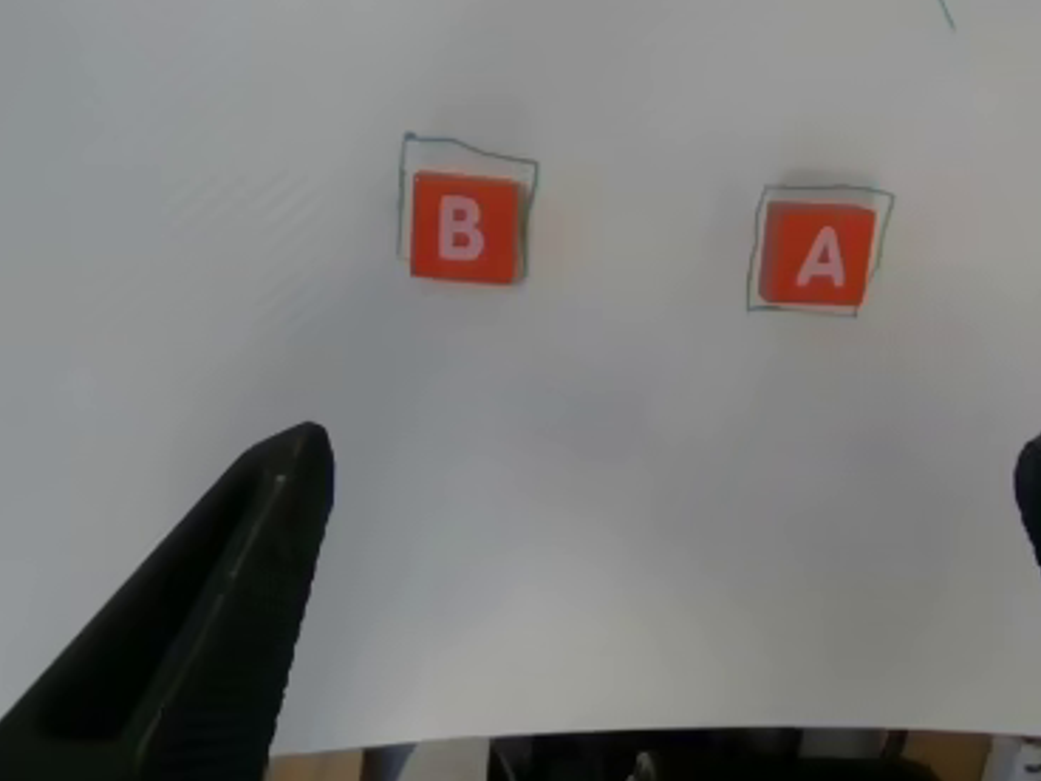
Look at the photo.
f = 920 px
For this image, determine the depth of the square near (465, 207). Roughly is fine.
26 centimetres
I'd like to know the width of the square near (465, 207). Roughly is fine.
3 centimetres
